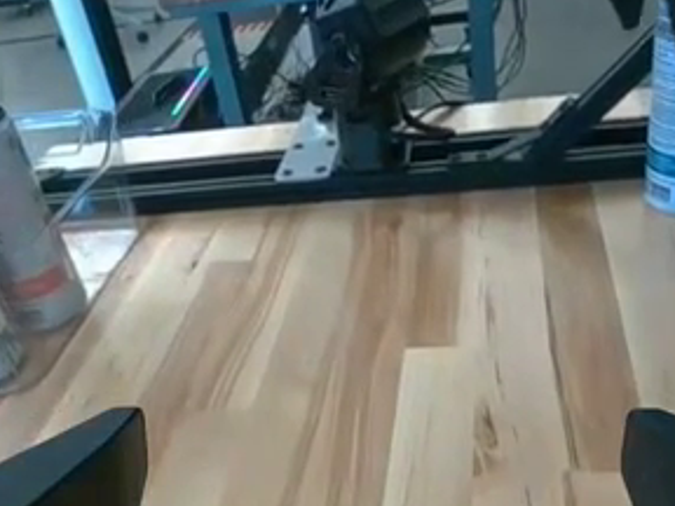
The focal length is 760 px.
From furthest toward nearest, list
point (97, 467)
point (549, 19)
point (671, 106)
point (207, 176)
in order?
point (549, 19)
point (207, 176)
point (671, 106)
point (97, 467)

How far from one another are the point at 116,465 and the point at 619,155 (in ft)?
1.942

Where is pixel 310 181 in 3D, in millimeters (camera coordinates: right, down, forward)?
(-24, -61, 667)

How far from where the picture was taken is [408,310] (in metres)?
0.516

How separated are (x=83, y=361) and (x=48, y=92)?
3.267m

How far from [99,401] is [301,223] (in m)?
0.237

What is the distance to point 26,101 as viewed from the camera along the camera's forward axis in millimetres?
3436

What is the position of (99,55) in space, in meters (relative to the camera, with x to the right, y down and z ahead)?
(-0.803, -0.663, 2.600)

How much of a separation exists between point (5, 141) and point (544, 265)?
1.222ft

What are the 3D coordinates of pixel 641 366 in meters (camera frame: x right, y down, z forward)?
(0.173, 0.065, 0.432)

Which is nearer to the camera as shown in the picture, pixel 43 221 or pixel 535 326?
pixel 535 326

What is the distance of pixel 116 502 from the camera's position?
3.61 inches

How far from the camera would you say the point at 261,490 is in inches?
15.71

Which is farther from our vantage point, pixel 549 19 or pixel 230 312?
pixel 549 19

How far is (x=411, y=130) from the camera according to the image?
673 millimetres

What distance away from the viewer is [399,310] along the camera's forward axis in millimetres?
518

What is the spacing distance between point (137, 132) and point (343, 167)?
123.1cm

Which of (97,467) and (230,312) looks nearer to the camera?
(97,467)

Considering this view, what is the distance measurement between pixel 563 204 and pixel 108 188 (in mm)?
407

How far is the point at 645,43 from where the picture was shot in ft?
1.871

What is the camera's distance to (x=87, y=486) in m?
0.084

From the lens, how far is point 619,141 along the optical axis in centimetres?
65.2

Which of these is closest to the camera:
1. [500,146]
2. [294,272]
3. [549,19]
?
[294,272]
